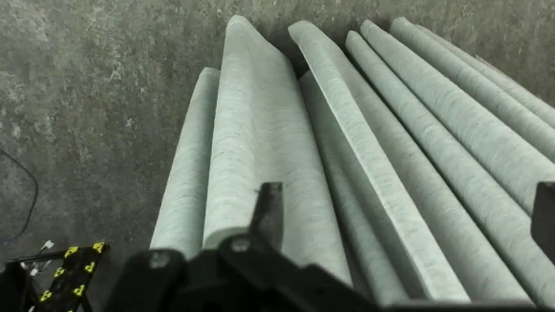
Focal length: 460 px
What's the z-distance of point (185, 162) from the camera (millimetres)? about 742 mm
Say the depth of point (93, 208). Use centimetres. about 184.6 cm
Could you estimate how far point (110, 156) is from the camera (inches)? about 69.5 in
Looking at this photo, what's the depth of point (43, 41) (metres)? about 1.581 m
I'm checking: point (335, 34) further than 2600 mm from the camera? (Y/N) N
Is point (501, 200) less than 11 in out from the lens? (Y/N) N
